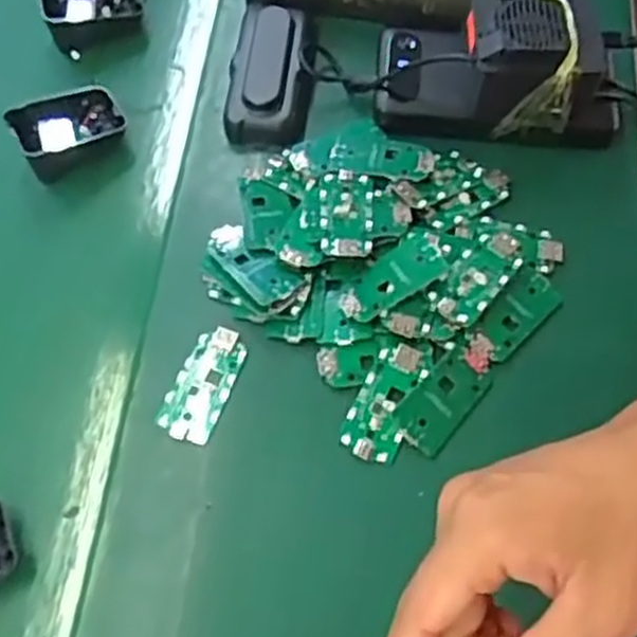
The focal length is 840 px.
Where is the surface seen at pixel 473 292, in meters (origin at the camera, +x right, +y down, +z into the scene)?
(0.088, -0.015, 0.476)

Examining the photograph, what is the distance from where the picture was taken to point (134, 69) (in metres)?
0.573

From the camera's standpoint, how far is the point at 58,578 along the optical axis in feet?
1.475

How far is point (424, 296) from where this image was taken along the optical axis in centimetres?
47.7

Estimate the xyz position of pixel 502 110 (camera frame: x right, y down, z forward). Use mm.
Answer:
(114, -129, 508)

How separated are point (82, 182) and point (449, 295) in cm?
25.7

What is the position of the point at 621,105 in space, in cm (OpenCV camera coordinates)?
(19.8, -13.9, 53.2)

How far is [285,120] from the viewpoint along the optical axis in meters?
0.529

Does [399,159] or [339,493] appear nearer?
[339,493]

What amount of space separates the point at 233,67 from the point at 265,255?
5.83 inches

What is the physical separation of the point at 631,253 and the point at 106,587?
0.348 metres

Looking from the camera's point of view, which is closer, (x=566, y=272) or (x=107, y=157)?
(x=566, y=272)

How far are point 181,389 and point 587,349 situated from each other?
0.232 meters

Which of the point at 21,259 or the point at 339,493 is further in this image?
the point at 21,259

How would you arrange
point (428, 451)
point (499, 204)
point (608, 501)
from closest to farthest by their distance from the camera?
point (608, 501), point (428, 451), point (499, 204)

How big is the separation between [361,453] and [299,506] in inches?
1.67

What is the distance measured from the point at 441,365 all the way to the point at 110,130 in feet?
0.831

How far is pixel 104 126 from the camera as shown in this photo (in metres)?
0.545

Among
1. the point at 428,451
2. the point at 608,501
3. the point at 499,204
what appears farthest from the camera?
the point at 499,204

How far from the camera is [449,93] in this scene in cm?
51.1

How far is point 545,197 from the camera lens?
51.8 cm

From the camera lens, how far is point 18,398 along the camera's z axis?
641 millimetres

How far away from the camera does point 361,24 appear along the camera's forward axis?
1.898 feet
